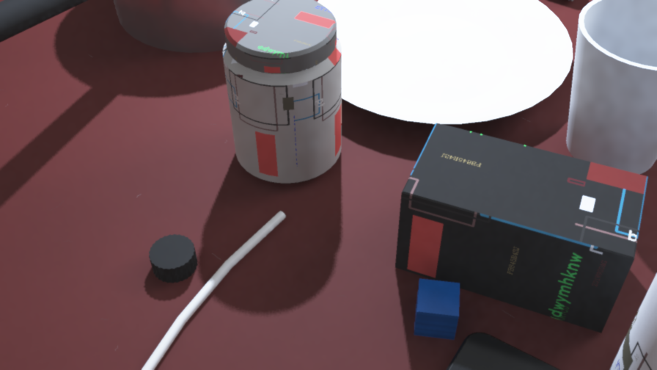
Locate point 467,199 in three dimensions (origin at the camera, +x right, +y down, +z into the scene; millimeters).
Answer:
(77, 8, 406)

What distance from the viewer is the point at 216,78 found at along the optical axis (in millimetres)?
600

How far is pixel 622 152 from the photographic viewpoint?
494 mm

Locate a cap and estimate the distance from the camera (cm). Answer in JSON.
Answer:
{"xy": [173, 258], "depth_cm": 44.8}

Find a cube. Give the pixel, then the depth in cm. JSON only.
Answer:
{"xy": [437, 309], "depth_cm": 40.8}

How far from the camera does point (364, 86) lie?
0.577 meters

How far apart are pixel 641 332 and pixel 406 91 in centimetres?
29.8

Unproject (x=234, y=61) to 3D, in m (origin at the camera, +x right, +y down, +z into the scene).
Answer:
(-0.059, -0.077, 0.457)

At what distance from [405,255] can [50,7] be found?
0.282 meters

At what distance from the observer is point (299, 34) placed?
1.476 ft

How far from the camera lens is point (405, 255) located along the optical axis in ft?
1.464

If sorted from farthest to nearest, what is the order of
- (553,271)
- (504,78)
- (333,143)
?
(504,78) → (333,143) → (553,271)

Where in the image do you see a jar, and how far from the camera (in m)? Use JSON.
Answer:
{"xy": [284, 88], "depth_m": 0.448}

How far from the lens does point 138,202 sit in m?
0.501

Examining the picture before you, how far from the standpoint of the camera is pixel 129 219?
1.610 feet

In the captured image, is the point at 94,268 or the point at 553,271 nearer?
the point at 553,271

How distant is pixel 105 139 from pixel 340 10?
233 mm

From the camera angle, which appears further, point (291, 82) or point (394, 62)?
point (394, 62)

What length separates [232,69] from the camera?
45.7 centimetres

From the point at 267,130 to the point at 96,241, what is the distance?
0.133 metres

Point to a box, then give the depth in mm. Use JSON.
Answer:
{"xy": [520, 225], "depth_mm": 392}
